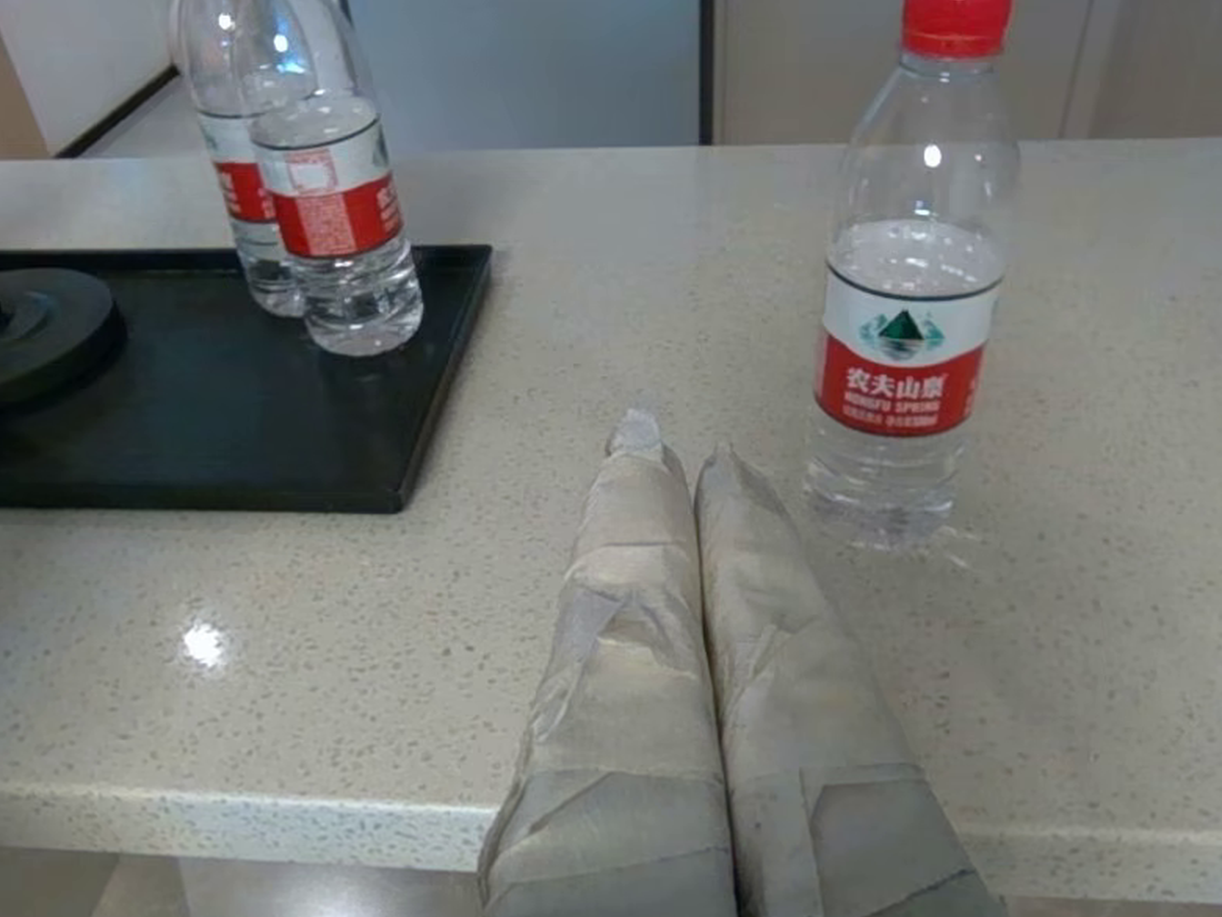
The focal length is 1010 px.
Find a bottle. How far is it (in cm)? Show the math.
Location: (929, 165)
Endpoints: (827, 253), (1003, 275)
Apparent span = √((1003 − 827)² + (275 − 253)²) = 177 px
True span ≈ 5.9 cm
Distance = focal length × true span ÷ apparent span = 1010 × 5.9 ÷ 177 = 33.7 cm
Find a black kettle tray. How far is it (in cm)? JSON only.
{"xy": [232, 420], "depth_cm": 50.4}
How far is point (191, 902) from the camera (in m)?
1.275
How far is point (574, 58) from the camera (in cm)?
169.4
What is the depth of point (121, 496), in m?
0.456
